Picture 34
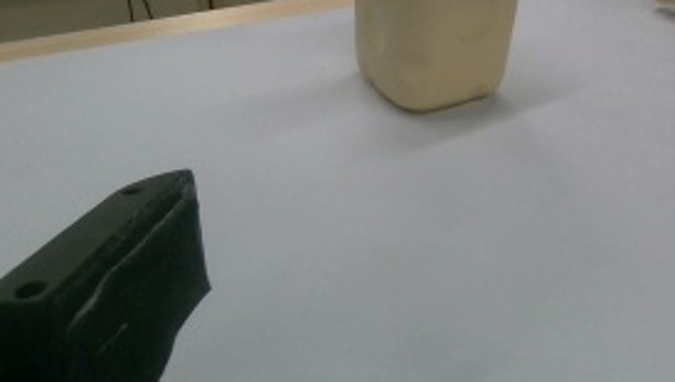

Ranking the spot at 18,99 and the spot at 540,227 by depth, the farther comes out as the spot at 18,99.
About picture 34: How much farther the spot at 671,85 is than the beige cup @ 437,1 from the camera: three inches.
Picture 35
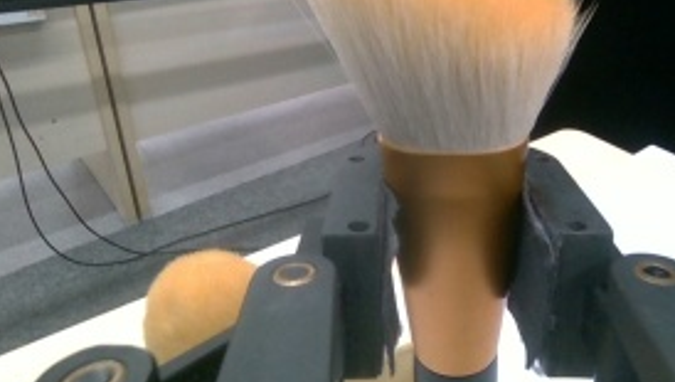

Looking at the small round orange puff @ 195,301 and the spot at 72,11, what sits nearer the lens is the small round orange puff @ 195,301.
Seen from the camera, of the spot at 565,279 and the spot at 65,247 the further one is the spot at 65,247.
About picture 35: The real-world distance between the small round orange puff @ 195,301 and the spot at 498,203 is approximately three inches.
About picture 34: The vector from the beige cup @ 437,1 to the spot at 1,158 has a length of ten inches.
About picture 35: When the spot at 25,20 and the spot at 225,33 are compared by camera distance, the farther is the spot at 225,33.
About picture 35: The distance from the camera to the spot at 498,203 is three inches.
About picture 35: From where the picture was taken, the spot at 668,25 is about thirty-seven inches away.
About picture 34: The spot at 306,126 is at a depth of thirteen inches.
